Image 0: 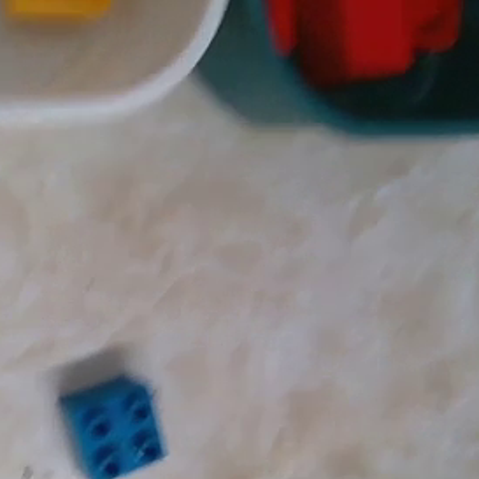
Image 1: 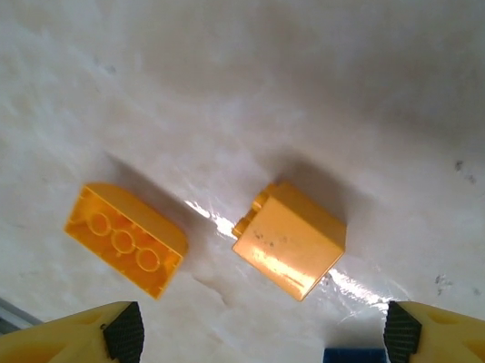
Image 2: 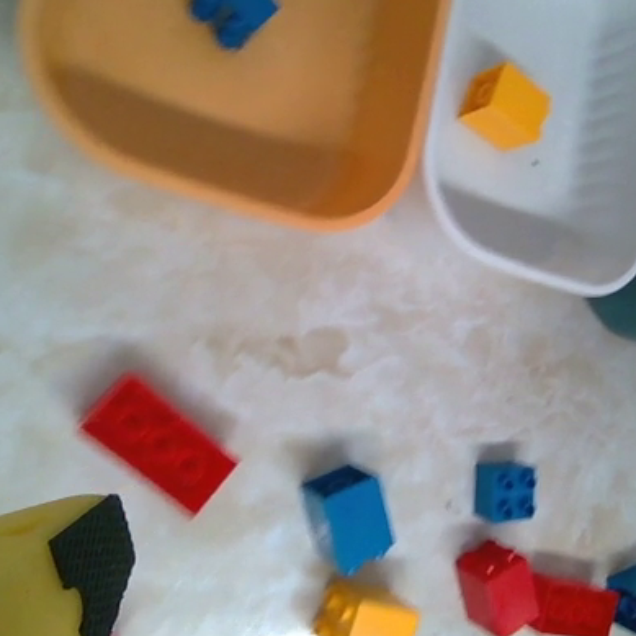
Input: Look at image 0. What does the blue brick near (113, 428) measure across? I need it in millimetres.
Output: I'd estimate 32 millimeters.
